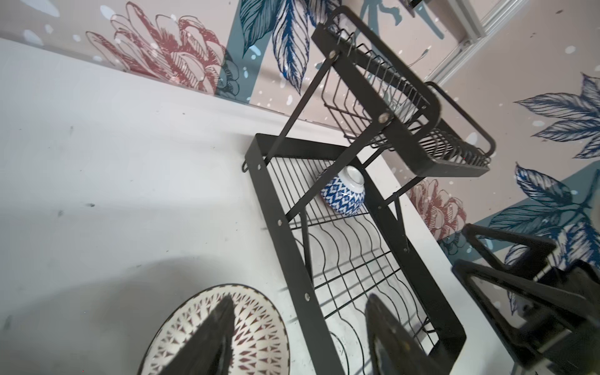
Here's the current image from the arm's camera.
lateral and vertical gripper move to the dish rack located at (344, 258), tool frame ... Right: 8.3 centimeters, then down: 19.4 centimeters.
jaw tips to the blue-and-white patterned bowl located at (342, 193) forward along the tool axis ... 30.2 centimeters.
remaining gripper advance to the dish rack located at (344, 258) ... 21.6 centimeters.
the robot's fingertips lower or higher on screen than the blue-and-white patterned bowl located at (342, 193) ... Lower.
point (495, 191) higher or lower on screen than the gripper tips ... Higher.
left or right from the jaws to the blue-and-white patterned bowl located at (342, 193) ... Right.
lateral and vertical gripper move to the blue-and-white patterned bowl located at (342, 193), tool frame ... Right: 8.8 centimeters, then down: 11.7 centimeters.
